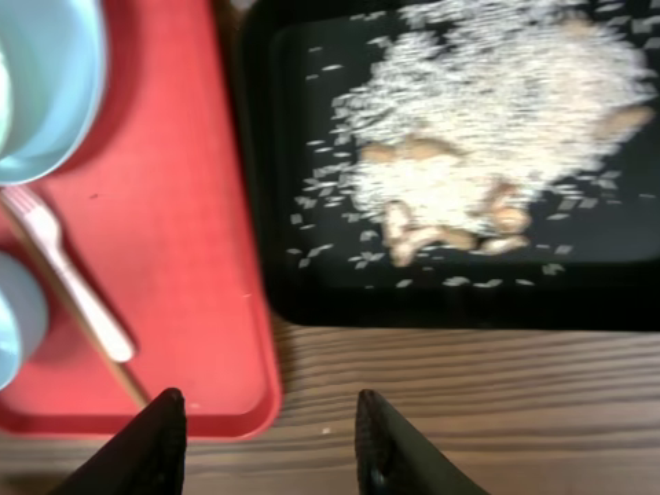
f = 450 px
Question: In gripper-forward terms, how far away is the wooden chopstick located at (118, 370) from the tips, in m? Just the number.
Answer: 0.215

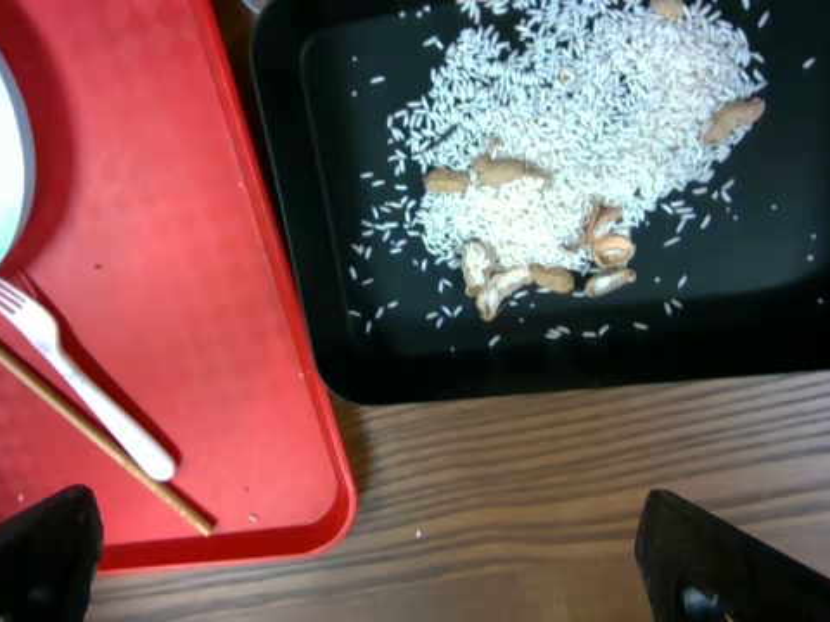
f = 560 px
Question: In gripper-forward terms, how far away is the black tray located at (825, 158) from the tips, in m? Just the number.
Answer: 0.175

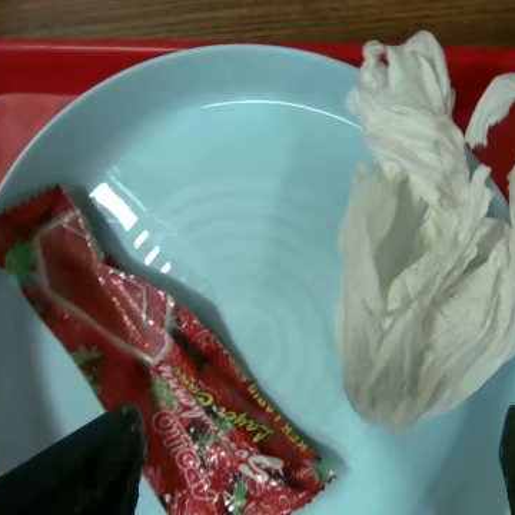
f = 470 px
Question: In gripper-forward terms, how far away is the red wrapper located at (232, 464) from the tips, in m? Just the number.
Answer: 0.035

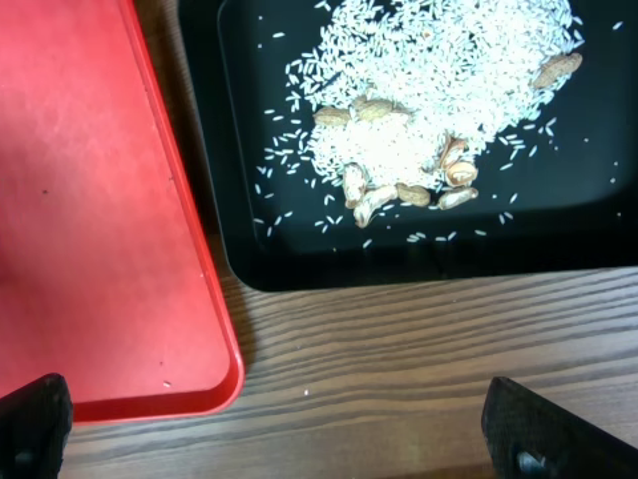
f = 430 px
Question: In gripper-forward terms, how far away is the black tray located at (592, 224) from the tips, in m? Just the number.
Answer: 0.171

